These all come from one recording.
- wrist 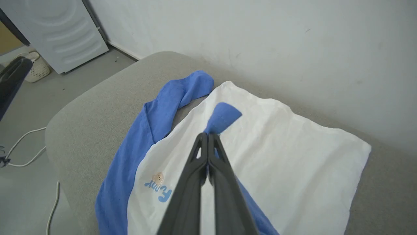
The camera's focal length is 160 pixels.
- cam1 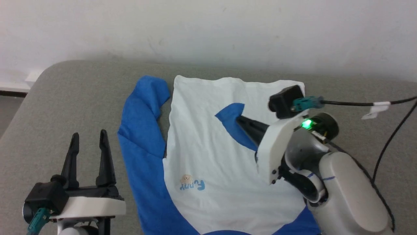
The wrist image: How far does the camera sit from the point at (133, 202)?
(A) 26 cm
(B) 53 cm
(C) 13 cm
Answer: A
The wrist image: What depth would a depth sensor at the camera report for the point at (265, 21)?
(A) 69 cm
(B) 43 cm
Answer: B
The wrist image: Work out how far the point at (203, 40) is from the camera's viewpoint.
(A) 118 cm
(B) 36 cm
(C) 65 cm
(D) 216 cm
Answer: C
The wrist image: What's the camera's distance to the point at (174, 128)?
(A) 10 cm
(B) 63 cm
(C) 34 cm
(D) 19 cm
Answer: C
